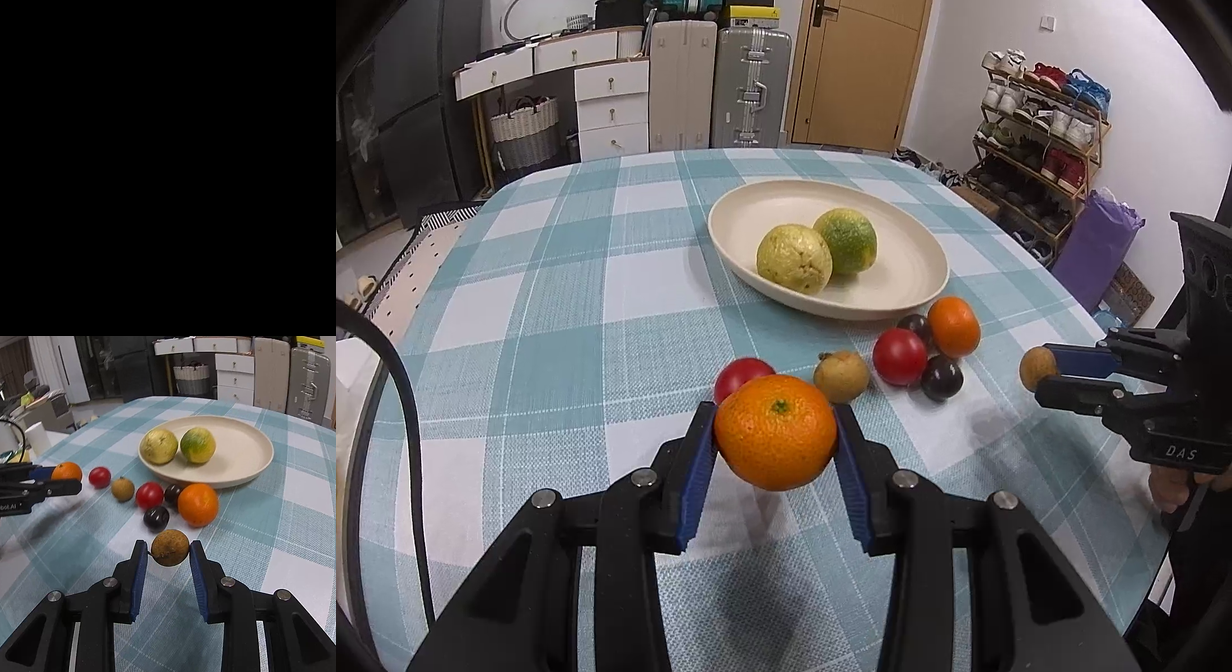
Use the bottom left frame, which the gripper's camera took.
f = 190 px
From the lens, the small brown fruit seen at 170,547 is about 12 cm away.
